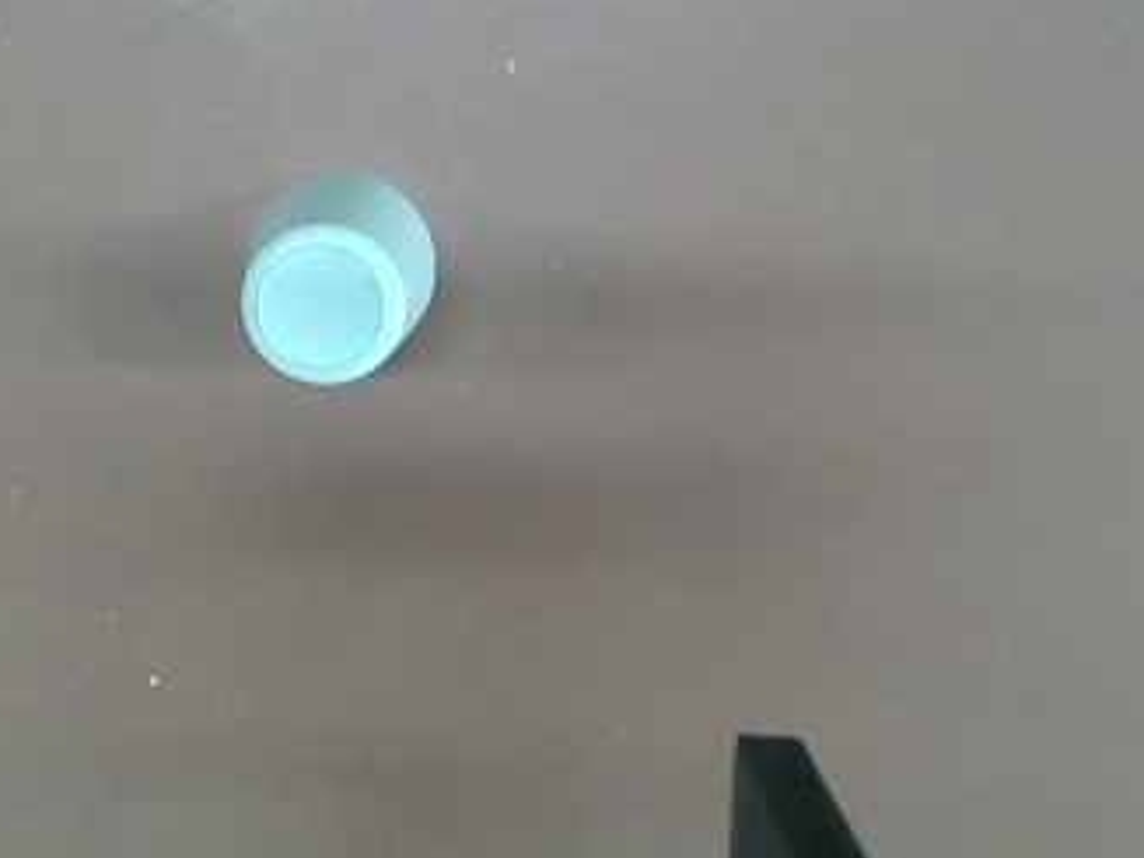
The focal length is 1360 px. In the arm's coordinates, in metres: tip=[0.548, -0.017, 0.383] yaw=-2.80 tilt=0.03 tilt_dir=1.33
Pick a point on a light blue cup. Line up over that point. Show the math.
Light blue cup: pixel (341, 278)
Where the gripper would land: (417, 312)
Gap right in the image ≈ -0.025 m
Gap up in the image ≈ 0.015 m
Image right, in the arm's axes = (cos(yaw), sin(yaw)) = (cos(-2.80), sin(-2.80)) = (-0.942, -0.335)
Image up, in the arm's axes = (-sin(yaw), cos(yaw)) = (0.335, -0.942)
Move = gap right * image right + gap up * image up = -0.025 * (-0.942, -0.335) + 0.015 * (0.335, -0.942) = (0.029, -0.006) m
New position = tip + move = (0.548, -0.017) + (0.029, -0.006) = (0.577, -0.023) m
Distance to move = sqrt(0.029^2 + (-0.006)^2) = 0.030 m
Lined up already (within 0.02 m)? 0.030 >= 0.02, so no
